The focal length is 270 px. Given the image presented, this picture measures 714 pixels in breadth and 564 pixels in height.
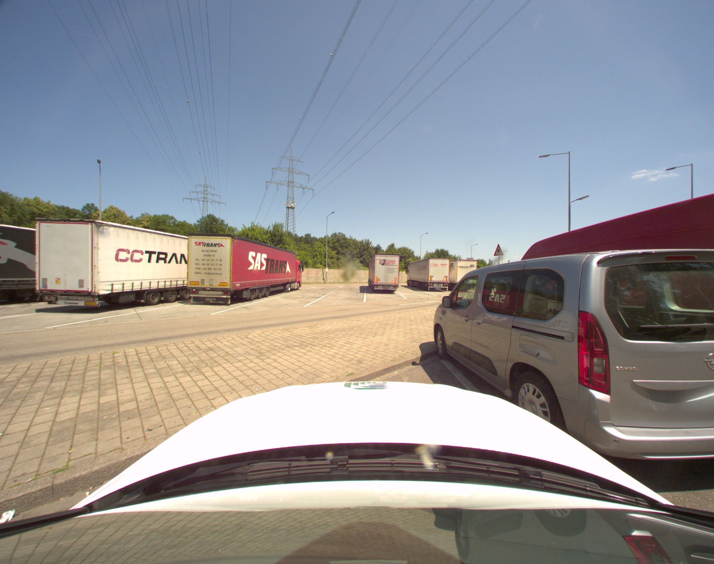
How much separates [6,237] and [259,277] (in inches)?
472

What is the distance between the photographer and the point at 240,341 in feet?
19.7

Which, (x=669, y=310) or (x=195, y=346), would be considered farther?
(x=195, y=346)

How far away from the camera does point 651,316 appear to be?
210cm

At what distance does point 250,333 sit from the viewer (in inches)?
267

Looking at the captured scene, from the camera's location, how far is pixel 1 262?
43.1 feet

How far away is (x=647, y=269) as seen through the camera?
2.13 m

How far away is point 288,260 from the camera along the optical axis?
25662mm

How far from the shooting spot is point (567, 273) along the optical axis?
2.26 m

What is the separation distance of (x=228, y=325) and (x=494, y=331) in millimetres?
8631

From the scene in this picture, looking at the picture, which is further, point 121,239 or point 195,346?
point 121,239

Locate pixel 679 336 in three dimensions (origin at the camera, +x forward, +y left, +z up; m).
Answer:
(1.96, -2.34, -0.40)

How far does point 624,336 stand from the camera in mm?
2013

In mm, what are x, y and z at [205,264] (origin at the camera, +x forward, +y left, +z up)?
(15078, 8823, 890)

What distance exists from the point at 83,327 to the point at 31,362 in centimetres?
595

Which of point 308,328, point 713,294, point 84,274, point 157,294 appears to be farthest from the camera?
point 157,294

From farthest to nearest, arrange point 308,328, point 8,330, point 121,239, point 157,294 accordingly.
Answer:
point 157,294
point 121,239
point 8,330
point 308,328

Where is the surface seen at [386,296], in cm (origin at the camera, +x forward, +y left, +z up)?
(2435, -226, -142)

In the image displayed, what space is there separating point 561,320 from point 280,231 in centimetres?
4673

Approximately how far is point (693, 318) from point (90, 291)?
17.1 meters

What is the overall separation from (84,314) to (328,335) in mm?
12065

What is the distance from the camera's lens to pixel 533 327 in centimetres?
251

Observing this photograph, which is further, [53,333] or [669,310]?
[53,333]
